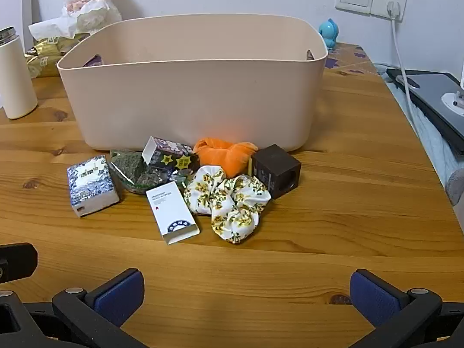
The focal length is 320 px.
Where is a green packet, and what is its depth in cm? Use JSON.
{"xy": [133, 170], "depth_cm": 30.9}
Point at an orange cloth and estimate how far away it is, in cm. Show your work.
Pixel: (226, 153)
Edges: (197, 155), (248, 161)
Size in the image = sqrt((248 - 197)^2 + (161 - 155)^2) = 51 px
Actual size: about 5.4 cm
Depth = focal length * actual size / size in the image = 320 * 5.4 / 51 = 33.9 cm
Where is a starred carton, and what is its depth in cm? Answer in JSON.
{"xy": [170, 153], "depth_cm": 31.3}
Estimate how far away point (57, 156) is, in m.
0.367
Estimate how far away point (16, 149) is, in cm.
38.0
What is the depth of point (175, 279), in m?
0.254
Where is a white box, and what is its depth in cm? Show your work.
Pixel: (173, 212)
Edges: (155, 219), (187, 207)
Size in the image = sqrt((187 - 155)^2 + (219 - 207)^2) = 34 px
Actual size: about 3.1 cm
Depth = focal length * actual size / size in the image = 320 * 3.1 / 34 = 29.2 cm
